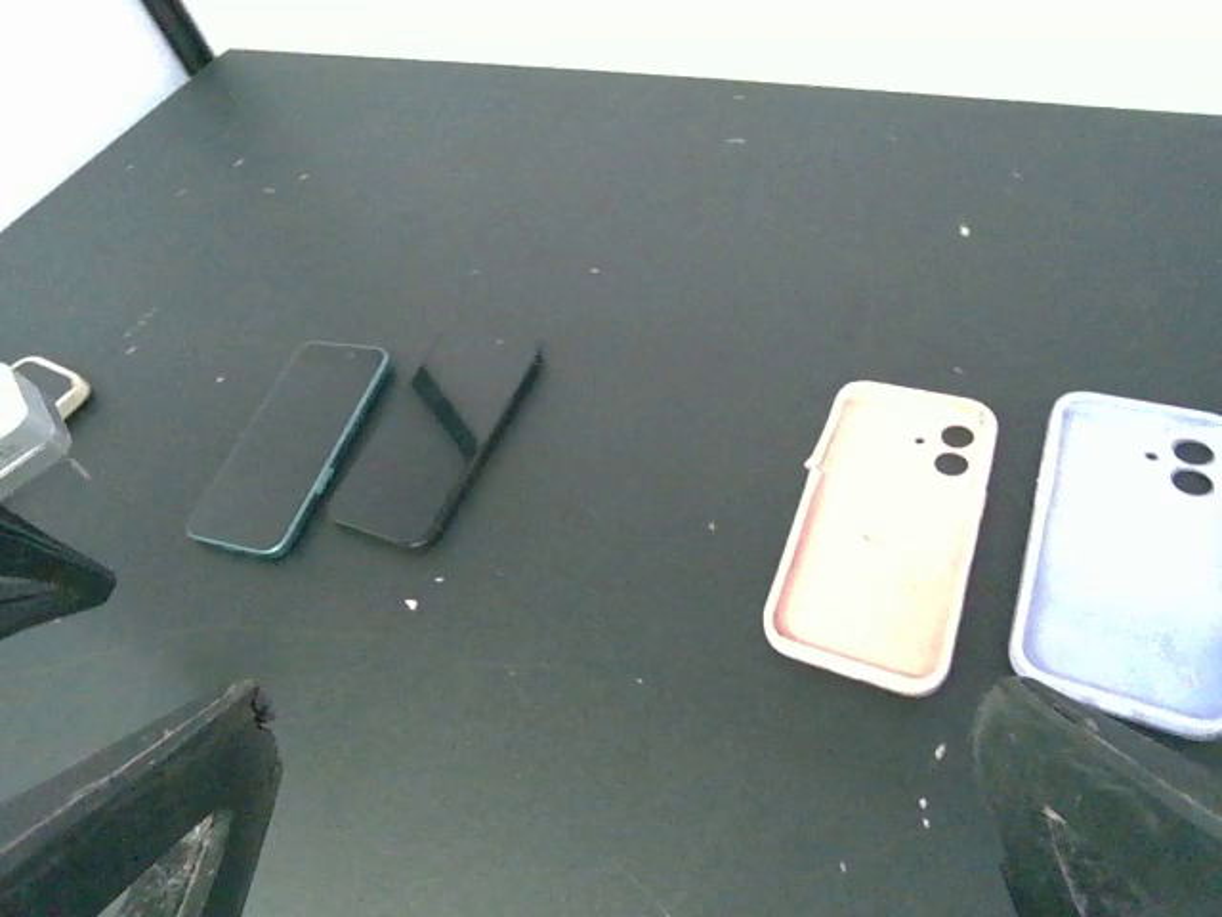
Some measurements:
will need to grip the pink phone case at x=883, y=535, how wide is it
79 mm
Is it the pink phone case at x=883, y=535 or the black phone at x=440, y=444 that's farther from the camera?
the black phone
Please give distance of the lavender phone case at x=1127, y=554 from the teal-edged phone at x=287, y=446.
434 mm
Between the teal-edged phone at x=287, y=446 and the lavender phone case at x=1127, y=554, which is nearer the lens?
the lavender phone case
